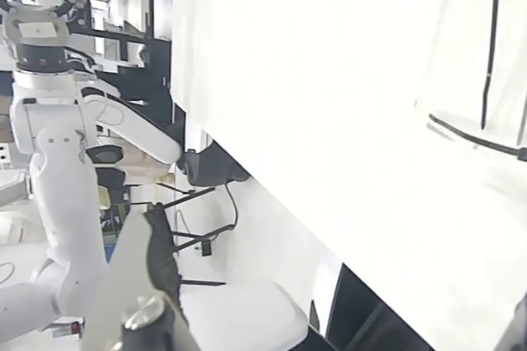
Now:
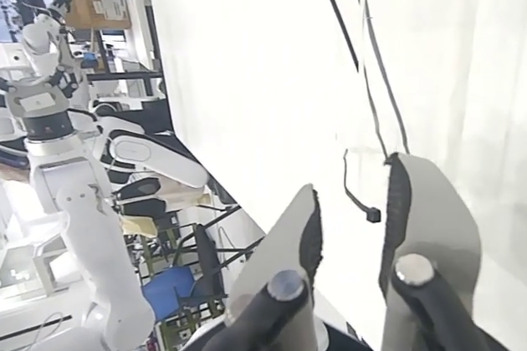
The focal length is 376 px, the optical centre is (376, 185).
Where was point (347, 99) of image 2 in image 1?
[435, 65]
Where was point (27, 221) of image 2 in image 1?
out of view
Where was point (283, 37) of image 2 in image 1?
[357, 1]
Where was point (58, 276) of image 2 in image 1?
out of view
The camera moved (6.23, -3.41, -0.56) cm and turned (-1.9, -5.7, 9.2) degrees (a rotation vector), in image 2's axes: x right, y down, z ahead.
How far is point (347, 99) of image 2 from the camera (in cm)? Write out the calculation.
In image 1: (435, 65)
Lens distortion: small
Corrected for the turn = (435, 65) rotated by (1.9, 5.7, -9.2) degrees = (453, 38)
Disparity in x = 453 − 347 = 106 px
Pixels from centre = 453 − 376 = 77 px
Depth = (focal length × move right − pixels from centre × move ahead) / disparity = (376 × 6.23 − 77 × (-0.56)) / 106 = (2342.48 − (-43.12)) / 106 = 2385.6 / 106 = 22.5 cm
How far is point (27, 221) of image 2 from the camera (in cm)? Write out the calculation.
In image 1: out of view, so can't triangulate
Depth by eye ≈ 432.7 cm
